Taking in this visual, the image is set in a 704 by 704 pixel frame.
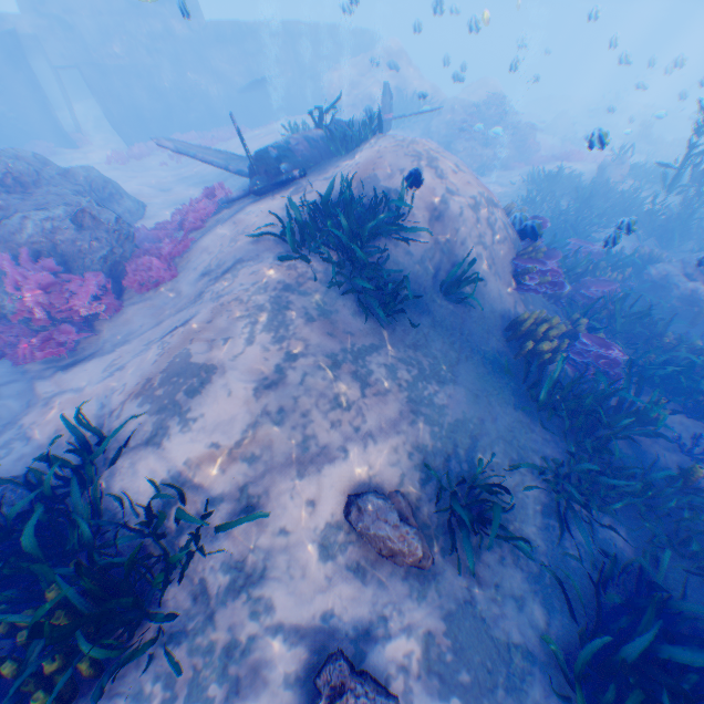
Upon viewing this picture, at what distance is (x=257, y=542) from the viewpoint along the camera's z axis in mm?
4452

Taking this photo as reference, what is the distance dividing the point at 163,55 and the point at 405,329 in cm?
2746

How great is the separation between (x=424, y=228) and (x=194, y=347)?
499 centimetres

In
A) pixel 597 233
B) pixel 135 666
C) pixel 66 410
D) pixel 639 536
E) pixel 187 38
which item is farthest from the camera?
pixel 187 38

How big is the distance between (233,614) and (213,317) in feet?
14.4

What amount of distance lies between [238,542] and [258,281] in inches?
170

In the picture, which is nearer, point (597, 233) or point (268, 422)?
point (268, 422)

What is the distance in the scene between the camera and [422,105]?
24.4 metres

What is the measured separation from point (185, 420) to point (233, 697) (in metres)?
3.15

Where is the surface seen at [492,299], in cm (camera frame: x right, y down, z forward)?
(316, -119, 801)

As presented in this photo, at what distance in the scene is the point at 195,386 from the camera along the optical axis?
17.4ft

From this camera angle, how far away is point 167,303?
7.79 m

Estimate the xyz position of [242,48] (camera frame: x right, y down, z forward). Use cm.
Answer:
(-774, -2151, 2515)

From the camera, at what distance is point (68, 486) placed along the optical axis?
5038 mm

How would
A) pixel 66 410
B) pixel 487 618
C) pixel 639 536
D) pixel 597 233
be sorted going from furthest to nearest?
pixel 597 233
pixel 66 410
pixel 639 536
pixel 487 618

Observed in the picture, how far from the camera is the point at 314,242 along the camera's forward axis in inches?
292

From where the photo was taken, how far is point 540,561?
16.6 feet

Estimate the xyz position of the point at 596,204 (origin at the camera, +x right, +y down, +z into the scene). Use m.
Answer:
(10.67, -6.46, 15.52)

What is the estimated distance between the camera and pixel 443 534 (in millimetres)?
5043

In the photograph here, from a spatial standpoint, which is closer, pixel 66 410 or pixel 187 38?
pixel 66 410

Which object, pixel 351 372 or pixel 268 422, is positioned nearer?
pixel 268 422

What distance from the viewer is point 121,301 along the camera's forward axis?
8.31 metres

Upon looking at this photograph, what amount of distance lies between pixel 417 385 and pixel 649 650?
4.14m
